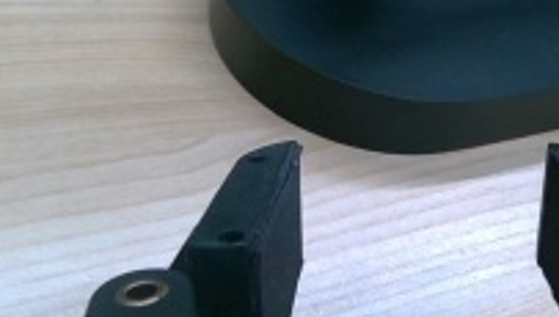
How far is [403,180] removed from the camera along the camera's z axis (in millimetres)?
214

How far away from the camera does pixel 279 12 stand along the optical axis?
0.264m

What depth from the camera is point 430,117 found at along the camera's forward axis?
20.5cm

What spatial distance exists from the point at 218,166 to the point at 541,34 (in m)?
0.172

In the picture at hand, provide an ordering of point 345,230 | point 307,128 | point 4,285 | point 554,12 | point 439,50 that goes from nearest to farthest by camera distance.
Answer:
point 4,285 < point 345,230 < point 307,128 < point 439,50 < point 554,12

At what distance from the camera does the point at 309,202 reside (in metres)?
0.204

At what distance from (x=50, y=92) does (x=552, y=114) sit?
18.7 centimetres

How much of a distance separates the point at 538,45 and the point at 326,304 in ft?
0.560

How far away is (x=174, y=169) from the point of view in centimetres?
20.8

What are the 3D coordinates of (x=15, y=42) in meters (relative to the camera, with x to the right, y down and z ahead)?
(-0.096, -0.043, 0.237)

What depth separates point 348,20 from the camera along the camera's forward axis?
0.871 feet

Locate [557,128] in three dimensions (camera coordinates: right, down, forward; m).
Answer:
(0.116, -0.013, 0.236)

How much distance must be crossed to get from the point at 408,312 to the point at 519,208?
0.064 meters

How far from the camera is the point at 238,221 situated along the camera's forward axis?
0.259 ft

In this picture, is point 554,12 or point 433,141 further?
point 554,12

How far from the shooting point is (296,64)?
0.668 feet

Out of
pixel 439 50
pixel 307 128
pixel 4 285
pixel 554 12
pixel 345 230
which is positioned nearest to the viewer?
pixel 4 285

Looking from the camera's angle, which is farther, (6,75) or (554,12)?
(554,12)

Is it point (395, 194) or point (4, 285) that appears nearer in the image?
point (4, 285)

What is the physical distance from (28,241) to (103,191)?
0.026 meters

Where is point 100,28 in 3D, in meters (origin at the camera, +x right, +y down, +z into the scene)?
(-0.069, -0.051, 0.246)

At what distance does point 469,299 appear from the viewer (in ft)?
0.612

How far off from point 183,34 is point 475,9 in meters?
0.139
